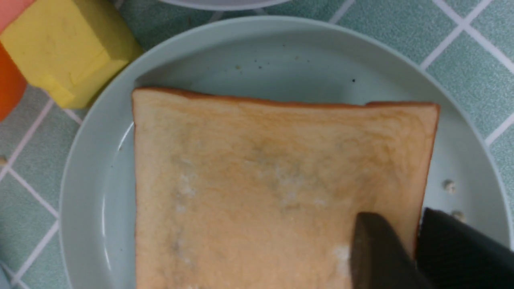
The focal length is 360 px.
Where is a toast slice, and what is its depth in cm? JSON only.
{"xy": [261, 180], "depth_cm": 11.9}
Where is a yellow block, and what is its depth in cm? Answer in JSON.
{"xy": [68, 52], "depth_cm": 13.5}
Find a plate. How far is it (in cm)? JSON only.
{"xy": [88, 168], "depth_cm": 16.9}
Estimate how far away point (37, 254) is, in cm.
18.8
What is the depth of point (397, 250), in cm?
9.3
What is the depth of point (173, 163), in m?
0.12
